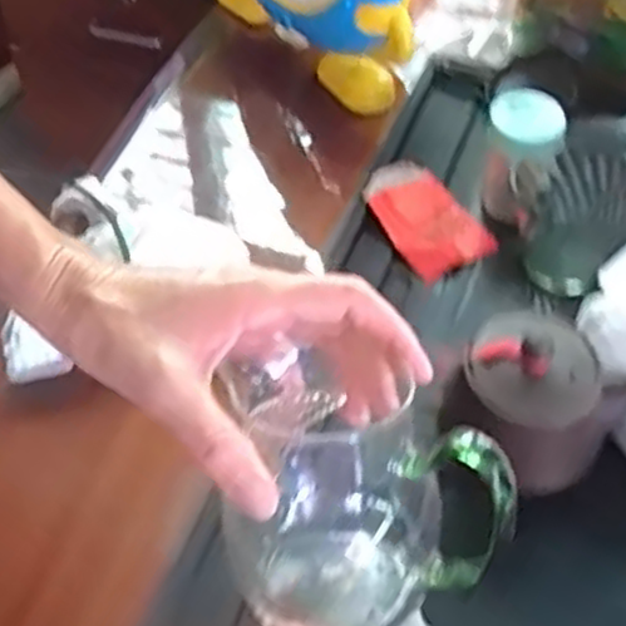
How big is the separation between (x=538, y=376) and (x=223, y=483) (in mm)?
215

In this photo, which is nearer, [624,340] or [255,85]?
[624,340]

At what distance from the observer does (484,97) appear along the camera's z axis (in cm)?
72.4

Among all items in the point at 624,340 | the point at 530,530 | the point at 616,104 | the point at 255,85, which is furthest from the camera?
the point at 255,85

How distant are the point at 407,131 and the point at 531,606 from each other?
14.89 inches

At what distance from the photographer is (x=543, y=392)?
47.4cm

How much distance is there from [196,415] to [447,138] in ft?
1.519

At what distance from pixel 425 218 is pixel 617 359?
0.191 metres

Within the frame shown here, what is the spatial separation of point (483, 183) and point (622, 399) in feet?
0.719

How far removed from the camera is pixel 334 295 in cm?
34.2

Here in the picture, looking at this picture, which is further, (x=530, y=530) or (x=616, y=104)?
(x=616, y=104)

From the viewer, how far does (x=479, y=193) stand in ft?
2.160

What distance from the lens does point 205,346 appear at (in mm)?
334

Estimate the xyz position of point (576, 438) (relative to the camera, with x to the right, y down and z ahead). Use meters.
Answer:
(0.136, 0.064, 0.482)

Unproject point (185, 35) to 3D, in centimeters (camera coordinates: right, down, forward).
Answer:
(-14.1, -30.6, 95.2)

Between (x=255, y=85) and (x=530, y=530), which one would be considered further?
(x=255, y=85)

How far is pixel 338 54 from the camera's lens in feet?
2.265

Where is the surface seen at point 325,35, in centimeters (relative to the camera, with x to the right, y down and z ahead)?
(1.0, -21.6, 67.7)

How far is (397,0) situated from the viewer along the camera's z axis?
2.014 feet

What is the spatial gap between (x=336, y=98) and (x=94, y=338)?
1.371 feet

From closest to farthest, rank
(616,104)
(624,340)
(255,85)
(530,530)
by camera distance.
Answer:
1. (624,340)
2. (530,530)
3. (616,104)
4. (255,85)

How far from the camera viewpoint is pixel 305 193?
848 mm

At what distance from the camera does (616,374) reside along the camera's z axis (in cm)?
49.3
